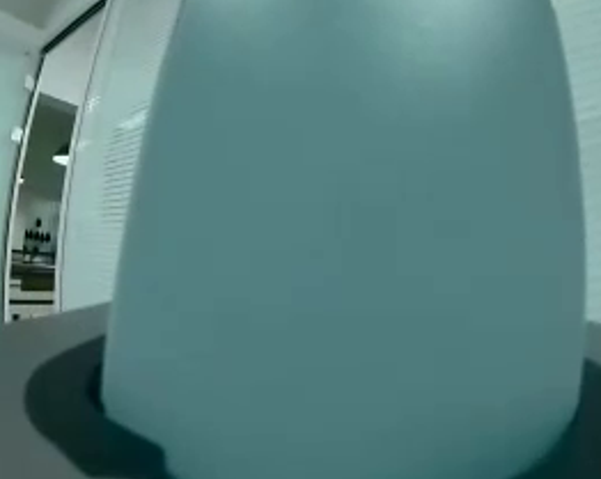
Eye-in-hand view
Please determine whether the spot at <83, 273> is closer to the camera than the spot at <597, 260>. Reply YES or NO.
NO.

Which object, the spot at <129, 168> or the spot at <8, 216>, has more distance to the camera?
The spot at <8, 216>.

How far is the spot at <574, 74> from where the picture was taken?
Approximately 42.0 cm.

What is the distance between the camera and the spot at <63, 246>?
Approximately 121.4 cm.

